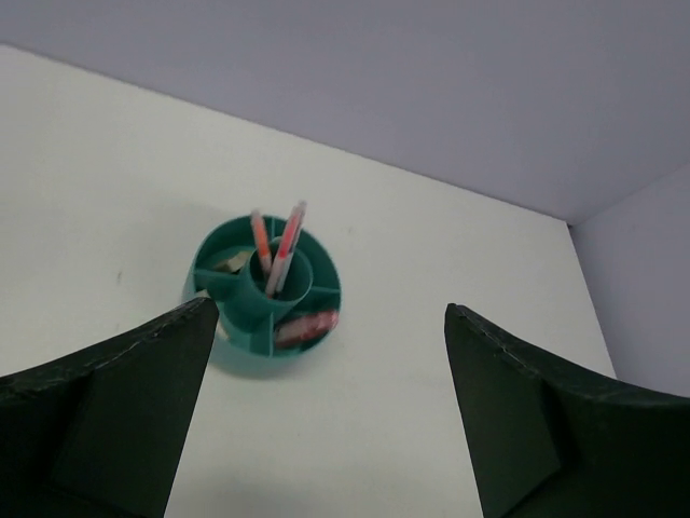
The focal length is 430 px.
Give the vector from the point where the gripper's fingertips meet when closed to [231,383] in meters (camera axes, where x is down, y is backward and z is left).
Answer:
(0.108, -0.289, 0.112)

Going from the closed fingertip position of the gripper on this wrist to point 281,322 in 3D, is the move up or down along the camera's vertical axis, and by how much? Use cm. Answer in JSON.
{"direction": "down", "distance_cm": 4.4}

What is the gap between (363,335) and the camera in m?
0.539

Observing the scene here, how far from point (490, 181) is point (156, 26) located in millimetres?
571

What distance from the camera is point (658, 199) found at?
2.540 feet

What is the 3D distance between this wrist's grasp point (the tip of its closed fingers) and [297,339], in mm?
268

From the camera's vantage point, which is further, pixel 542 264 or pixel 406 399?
pixel 542 264

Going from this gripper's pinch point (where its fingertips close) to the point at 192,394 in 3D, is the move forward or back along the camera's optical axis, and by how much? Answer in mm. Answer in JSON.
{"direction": "back", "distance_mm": 21}

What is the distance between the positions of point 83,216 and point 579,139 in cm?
70.8

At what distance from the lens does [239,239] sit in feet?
1.472

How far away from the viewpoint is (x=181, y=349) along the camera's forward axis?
0.120m

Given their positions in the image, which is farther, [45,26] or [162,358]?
[45,26]

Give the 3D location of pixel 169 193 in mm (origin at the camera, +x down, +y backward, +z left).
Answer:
(-82, -497, 207)

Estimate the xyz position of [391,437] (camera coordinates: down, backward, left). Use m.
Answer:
(0.205, -0.496, -0.055)

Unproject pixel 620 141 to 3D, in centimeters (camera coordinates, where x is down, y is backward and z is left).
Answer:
(-19.7, -68.1, -44.8)

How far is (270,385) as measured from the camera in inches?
17.96

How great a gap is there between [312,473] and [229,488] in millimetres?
86

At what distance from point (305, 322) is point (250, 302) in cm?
5.9

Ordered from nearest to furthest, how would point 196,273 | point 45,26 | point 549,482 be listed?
point 549,482 < point 196,273 < point 45,26

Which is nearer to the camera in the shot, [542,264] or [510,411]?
[510,411]

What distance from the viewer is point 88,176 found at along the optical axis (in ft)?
1.516

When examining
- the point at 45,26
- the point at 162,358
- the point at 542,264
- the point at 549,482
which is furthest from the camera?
the point at 542,264

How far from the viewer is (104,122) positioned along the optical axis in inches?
19.58

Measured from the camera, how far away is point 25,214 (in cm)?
41.6

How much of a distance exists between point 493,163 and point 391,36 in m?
0.311

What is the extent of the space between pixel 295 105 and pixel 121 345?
1.804 ft

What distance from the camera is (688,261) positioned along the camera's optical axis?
71.3cm
